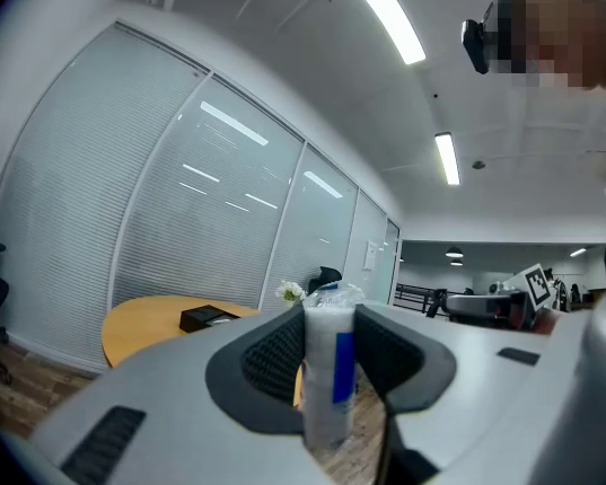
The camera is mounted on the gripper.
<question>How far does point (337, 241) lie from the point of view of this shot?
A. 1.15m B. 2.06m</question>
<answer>B</answer>
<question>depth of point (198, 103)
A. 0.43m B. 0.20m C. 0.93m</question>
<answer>C</answer>
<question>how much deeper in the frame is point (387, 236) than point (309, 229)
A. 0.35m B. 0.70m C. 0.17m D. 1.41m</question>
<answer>D</answer>
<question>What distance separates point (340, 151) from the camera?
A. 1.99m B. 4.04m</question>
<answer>A</answer>
